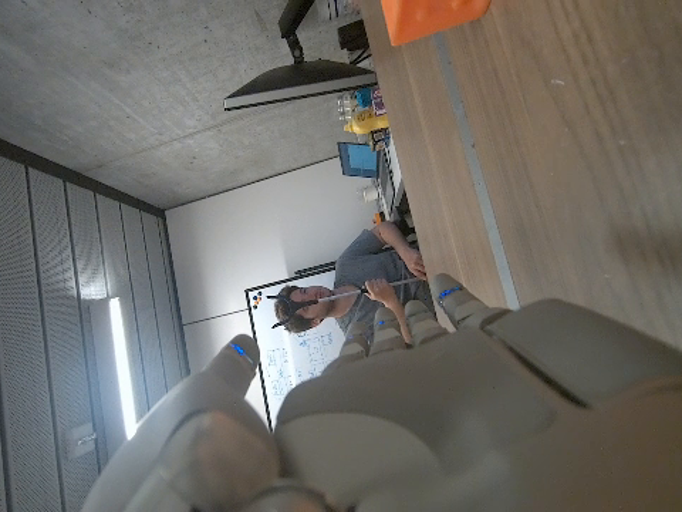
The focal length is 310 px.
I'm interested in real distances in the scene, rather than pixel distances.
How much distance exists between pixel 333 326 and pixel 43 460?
1.497 metres

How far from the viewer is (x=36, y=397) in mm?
1183

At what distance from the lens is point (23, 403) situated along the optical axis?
1.135 metres

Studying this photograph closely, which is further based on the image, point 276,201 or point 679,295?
point 276,201

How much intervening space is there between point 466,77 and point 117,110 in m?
1.665

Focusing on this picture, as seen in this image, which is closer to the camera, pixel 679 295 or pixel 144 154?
pixel 679 295

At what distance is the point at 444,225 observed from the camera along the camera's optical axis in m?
0.363

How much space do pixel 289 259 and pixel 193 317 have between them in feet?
2.778

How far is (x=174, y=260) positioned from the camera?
2.388 m

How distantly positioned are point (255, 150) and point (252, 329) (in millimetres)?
1075

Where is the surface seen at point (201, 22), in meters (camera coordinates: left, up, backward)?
(0.505, 0.765, -1.111)

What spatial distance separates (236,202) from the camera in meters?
2.438

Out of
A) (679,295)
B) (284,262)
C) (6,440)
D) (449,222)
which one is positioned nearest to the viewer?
(679,295)

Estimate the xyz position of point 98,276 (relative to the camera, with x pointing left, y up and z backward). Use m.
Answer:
(1.393, -0.108, -1.659)

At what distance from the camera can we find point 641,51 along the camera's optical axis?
0.386 ft

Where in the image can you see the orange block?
(434, 17)

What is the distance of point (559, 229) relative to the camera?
6.92 inches

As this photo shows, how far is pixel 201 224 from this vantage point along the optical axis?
2.428 m
